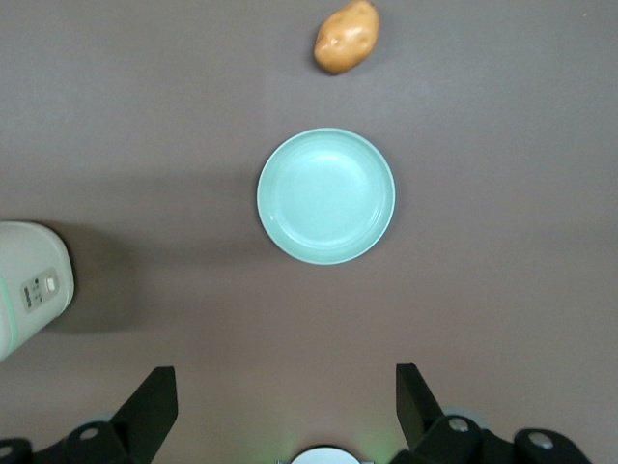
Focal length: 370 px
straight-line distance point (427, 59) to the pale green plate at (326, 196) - 23.5 centimetres
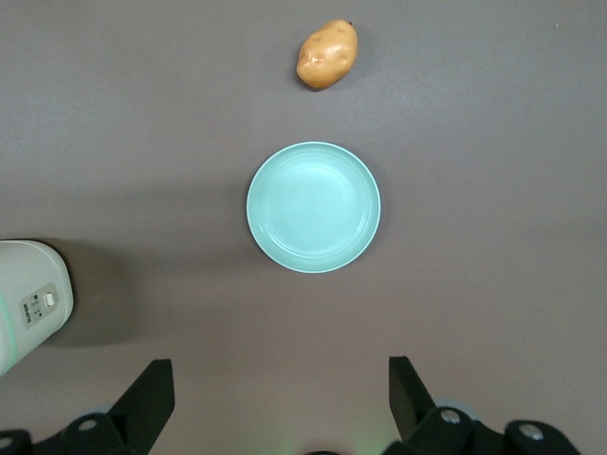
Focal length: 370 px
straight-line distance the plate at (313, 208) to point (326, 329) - 21.2 centimetres
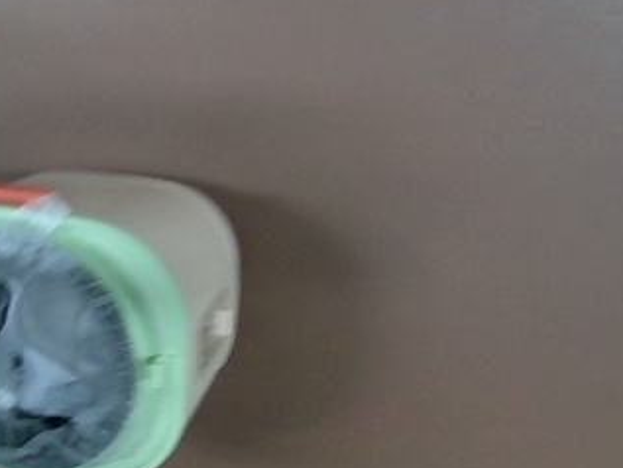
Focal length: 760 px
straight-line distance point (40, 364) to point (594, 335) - 36.4 centimetres
